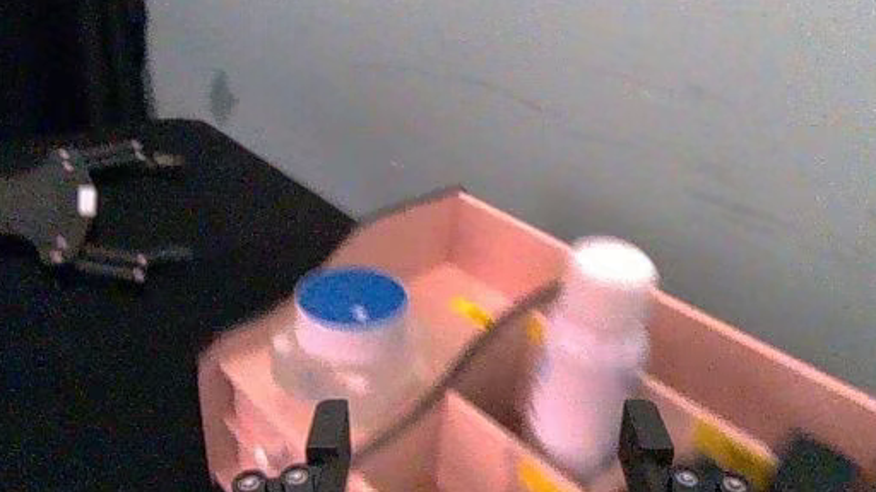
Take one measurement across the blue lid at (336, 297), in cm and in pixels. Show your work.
True size ≈ 5.1 cm
Endpoints: (296, 297), (406, 297)
Size in the image = 406 − 296 = 110 px
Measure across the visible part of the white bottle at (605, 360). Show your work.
True size ≈ 4.0 cm
Endpoints: (544, 347), (643, 369)
Size in the image = √((643 − 544)² + (369 − 347)²) = 101 px
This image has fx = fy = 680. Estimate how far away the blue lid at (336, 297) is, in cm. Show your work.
Depth = focal length × true size ÷ size in the image = 680 × 5.1 ÷ 110 = 31.5 cm
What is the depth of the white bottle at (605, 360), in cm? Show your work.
Depth = focal length × true size ÷ size in the image = 680 × 4.0 ÷ 101 = 26.9 cm
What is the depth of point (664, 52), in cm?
40.4
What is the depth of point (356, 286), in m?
0.324
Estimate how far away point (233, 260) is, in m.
0.595
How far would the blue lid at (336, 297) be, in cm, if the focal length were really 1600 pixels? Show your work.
Depth = focal length × true size ÷ size in the image = 1600 × 5.1 ÷ 110 = 74.2 cm
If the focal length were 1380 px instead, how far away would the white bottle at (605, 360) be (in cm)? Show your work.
Depth = focal length × true size ÷ size in the image = 1380 × 4.0 ÷ 101 = 54.7 cm
